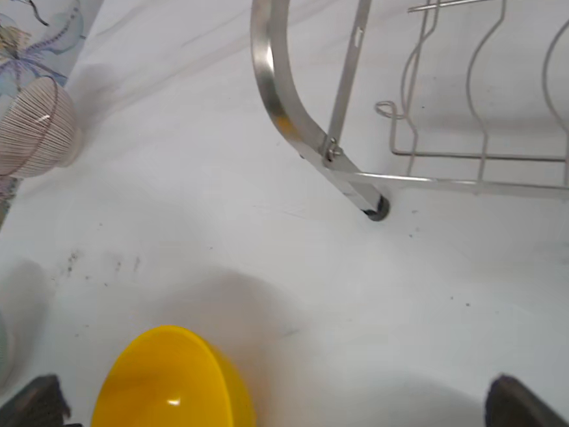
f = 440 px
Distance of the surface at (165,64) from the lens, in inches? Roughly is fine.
~18 in
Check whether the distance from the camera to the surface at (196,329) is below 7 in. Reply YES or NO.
NO
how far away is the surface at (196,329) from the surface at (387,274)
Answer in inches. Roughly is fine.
~6 in
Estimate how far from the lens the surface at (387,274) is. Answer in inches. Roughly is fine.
~11 in
